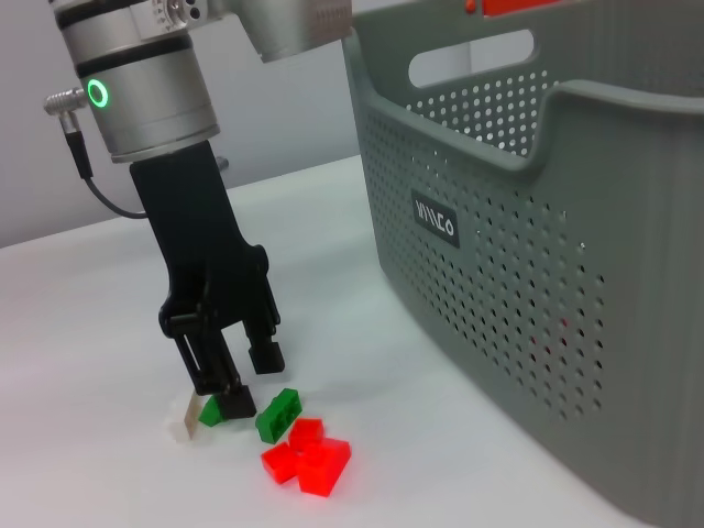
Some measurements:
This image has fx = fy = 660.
**How far is pixel x=646, y=40 from me, looking through this camera?
1. 51.8 centimeters
2. 35.2 centimeters**
1. 51.8 centimeters

**How far is the green block at x=278, y=414 from me, looking through this camera?
1. 4.0 centimeters
2. 38.9 centimeters
3. 8.6 centimeters
4. 18.2 centimeters**
2. 38.9 centimeters

**How far is pixel x=583, y=483 from me, looking through this camera?
1. 162.3 centimeters
2. 33.0 centimeters
3. 95.5 centimeters
4. 56.2 centimeters**
2. 33.0 centimeters

**How far is pixel x=212, y=458 from me, looking through this camera?
1. 6.3 centimeters
2. 21.1 centimeters
3. 11.6 centimeters
4. 38.5 centimeters**
4. 38.5 centimeters

**How far is pixel x=105, y=344 from me, looking through this camera?
1. 29.4 centimeters
2. 51.4 centimeters**
2. 51.4 centimeters

**How far is pixel x=441, y=188 from me, looking through this camera?
1. 10.2 centimeters
2. 18.9 centimeters
3. 5.5 centimeters
4. 35.3 centimeters**
4. 35.3 centimeters

